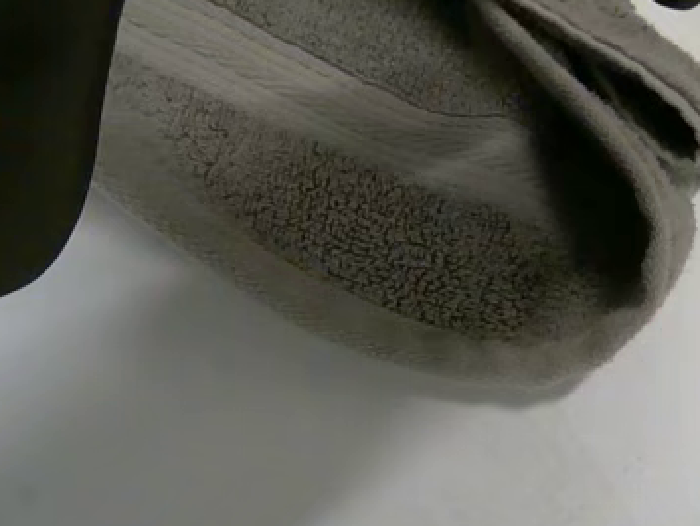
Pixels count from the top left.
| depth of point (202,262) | 322 mm |
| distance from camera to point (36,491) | 287 mm |
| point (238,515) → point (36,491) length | 69 mm |
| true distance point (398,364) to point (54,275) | 141 mm |
